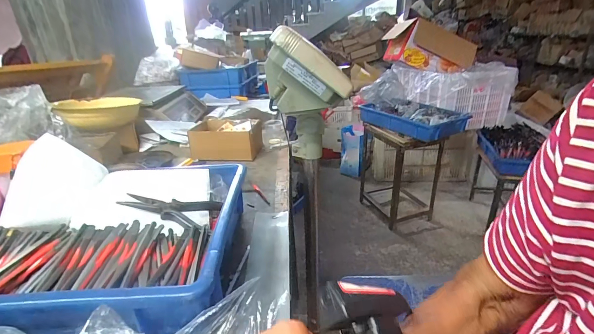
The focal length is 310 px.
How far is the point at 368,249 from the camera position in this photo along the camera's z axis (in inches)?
54.09

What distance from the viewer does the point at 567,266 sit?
0.218 meters

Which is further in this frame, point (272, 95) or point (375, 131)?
point (375, 131)

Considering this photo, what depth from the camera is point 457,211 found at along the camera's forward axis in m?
1.612

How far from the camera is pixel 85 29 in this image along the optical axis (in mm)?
1097

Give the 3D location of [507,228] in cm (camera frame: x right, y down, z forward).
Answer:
(18.7, 5.5, 27.5)

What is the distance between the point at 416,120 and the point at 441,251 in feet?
1.868

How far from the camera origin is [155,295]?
25.2 centimetres

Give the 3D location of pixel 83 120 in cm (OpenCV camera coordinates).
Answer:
(-47.4, -10.3, 69.1)

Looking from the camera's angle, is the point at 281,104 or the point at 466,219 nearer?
the point at 281,104

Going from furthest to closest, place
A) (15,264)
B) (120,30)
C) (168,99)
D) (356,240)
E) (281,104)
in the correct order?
(356,240) → (120,30) → (168,99) → (281,104) → (15,264)

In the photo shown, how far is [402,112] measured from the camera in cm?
143.9

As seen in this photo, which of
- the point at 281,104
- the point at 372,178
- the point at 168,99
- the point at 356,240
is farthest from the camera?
the point at 372,178

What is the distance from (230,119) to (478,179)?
142.5cm

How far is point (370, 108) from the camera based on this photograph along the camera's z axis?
146.6cm

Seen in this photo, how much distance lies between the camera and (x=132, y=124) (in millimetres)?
771

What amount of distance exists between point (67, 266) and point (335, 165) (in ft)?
6.555

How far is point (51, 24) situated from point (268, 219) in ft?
3.767

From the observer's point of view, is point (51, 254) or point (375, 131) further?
point (375, 131)

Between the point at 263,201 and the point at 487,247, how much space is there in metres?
0.340

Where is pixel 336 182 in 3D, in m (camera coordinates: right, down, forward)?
(0.233, 0.092, 1.852)

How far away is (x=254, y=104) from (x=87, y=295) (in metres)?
1.100

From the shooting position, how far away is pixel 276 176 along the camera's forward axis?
620mm
